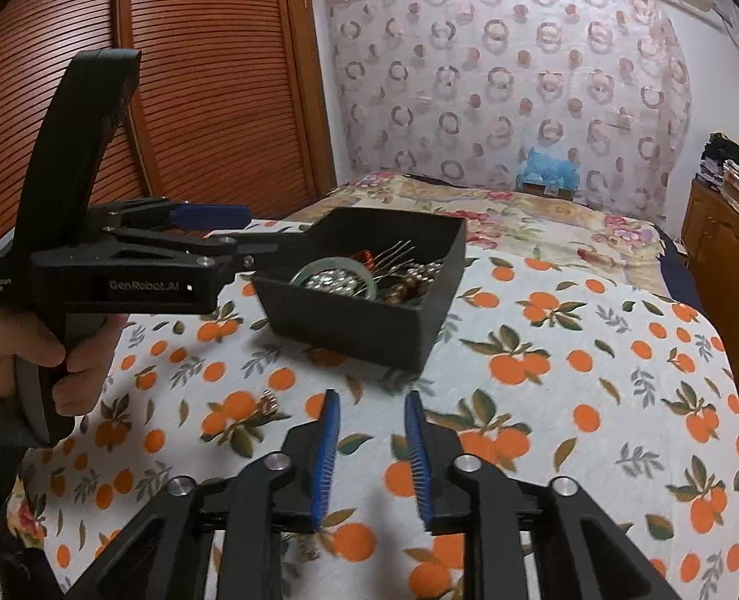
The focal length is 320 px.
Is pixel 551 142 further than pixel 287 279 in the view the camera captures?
Yes

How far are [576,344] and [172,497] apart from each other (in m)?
0.253

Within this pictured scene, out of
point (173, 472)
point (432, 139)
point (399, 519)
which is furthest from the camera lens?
point (432, 139)

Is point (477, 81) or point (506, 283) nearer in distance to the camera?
point (506, 283)

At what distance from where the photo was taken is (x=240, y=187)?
3.414 feet

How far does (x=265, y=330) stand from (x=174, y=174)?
2.732 feet

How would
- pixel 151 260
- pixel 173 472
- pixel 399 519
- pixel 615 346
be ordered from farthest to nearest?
pixel 615 346 > pixel 173 472 > pixel 399 519 > pixel 151 260

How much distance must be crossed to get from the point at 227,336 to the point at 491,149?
6.569 ft

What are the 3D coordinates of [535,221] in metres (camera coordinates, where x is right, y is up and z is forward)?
(0.608, 0.299, 1.054)

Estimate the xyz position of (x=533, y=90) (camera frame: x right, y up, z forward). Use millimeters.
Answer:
(946, 1255, 1415)

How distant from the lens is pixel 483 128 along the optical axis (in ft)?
5.604

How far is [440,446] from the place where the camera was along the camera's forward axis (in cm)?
8.6

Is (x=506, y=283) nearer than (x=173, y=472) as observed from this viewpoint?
No

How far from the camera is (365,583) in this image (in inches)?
4.21

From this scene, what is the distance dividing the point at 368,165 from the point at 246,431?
7.590 ft

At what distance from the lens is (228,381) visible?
22.1cm

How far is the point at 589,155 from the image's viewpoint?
1449mm

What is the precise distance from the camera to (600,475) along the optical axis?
126 mm

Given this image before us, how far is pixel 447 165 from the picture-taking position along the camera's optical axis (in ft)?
6.443

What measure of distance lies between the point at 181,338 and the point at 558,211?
4.222 feet

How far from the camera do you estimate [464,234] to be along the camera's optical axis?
0.257 m

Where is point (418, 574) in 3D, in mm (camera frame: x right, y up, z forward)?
(23, -127, 108)

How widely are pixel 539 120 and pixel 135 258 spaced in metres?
2.085
